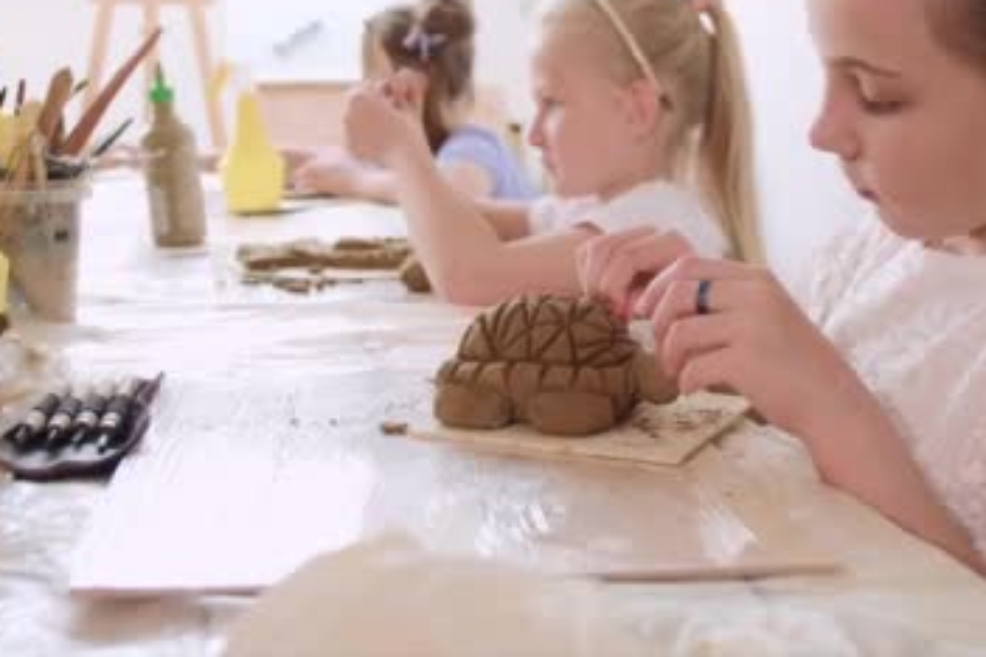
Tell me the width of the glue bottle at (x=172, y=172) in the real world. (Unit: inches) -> 2.3 inches or so.
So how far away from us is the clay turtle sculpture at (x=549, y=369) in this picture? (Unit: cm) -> Roughly 121.1 centimeters.
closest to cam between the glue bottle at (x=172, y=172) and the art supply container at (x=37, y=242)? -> It's the art supply container.
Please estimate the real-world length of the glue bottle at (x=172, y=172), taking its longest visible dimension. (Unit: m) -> About 0.212 meters, I think.
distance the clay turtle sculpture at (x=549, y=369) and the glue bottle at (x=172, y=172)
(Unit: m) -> 1.105 meters or so.
